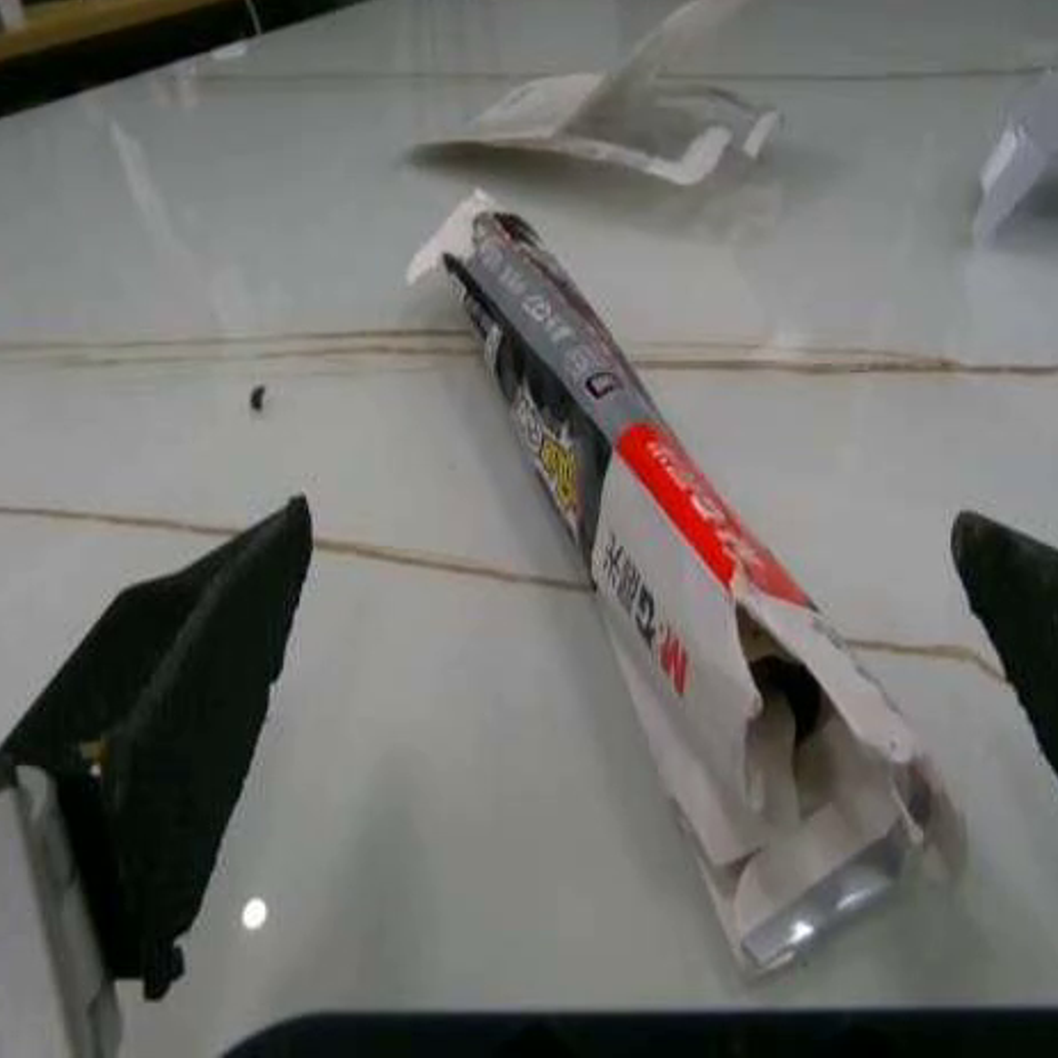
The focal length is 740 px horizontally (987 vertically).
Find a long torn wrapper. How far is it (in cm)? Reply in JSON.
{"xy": [652, 533], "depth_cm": 11.5}
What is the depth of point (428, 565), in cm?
15.6
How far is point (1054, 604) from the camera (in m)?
0.093
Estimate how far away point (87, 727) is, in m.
0.072
